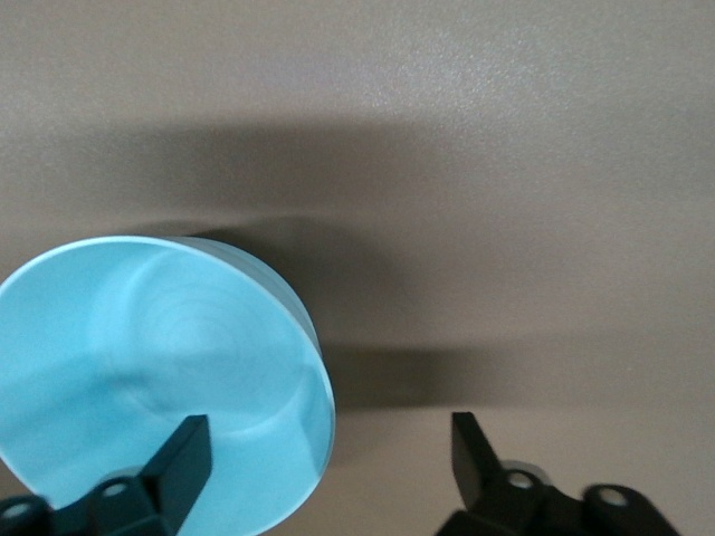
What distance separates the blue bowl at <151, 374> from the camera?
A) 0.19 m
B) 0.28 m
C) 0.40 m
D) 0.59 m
A) 0.19 m
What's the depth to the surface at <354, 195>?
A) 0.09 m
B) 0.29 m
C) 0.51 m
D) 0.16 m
D) 0.16 m
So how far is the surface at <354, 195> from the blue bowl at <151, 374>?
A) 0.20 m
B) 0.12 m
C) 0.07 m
B) 0.12 m
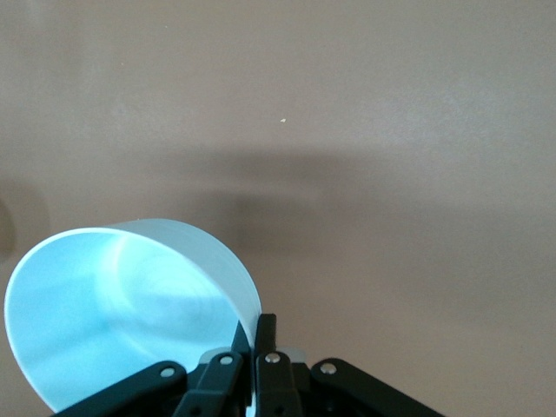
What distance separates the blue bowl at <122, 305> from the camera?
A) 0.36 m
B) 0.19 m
B) 0.19 m
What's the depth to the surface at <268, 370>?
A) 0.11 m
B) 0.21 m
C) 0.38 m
A) 0.11 m
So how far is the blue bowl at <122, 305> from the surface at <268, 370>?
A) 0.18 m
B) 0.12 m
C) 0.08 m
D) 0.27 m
B) 0.12 m
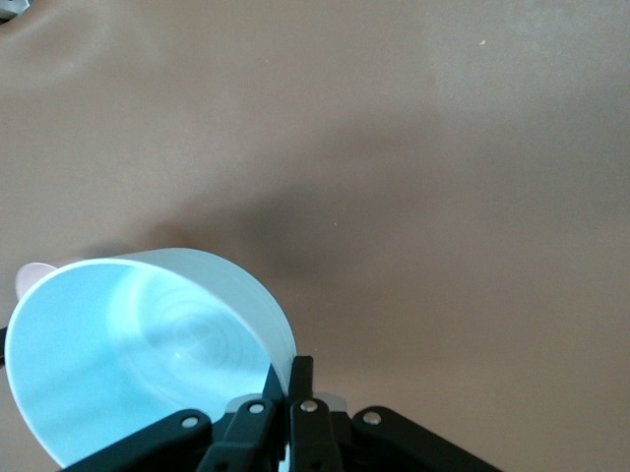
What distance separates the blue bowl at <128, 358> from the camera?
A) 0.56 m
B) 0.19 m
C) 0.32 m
B) 0.19 m
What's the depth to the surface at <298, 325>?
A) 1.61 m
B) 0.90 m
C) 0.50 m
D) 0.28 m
C) 0.50 m
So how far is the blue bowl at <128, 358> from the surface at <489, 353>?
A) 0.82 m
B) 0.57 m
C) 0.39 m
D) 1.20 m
C) 0.39 m
